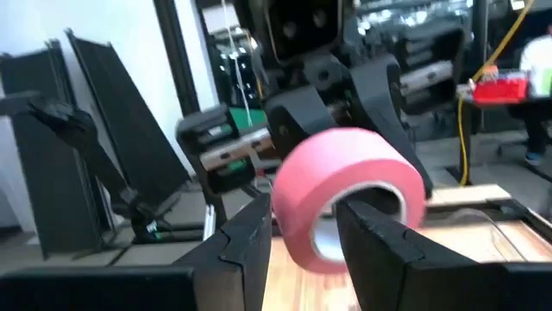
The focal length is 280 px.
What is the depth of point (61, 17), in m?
2.625
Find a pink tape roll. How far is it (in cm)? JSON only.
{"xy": [346, 161], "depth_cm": 9.1}
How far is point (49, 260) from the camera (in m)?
2.528
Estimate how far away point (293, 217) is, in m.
0.096
